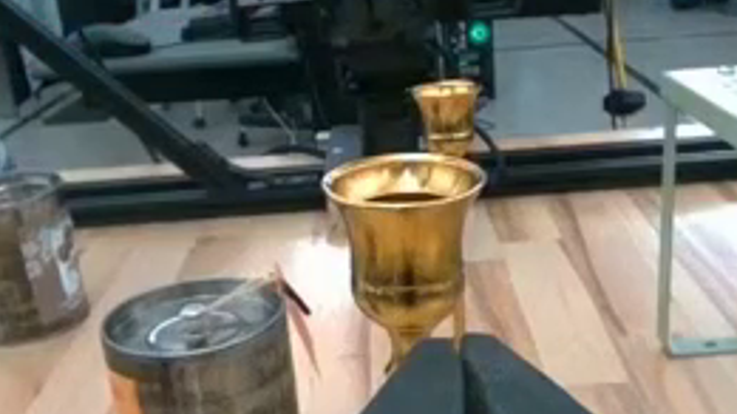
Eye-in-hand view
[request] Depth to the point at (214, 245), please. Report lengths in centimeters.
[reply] About 70.7 cm.
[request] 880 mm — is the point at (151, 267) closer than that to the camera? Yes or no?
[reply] yes
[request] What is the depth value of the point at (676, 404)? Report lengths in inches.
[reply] Maybe 17.6 in.
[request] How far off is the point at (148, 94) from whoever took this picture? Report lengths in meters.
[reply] The point at (148, 94) sits about 1.161 m away.
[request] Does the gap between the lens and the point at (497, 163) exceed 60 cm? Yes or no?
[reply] yes
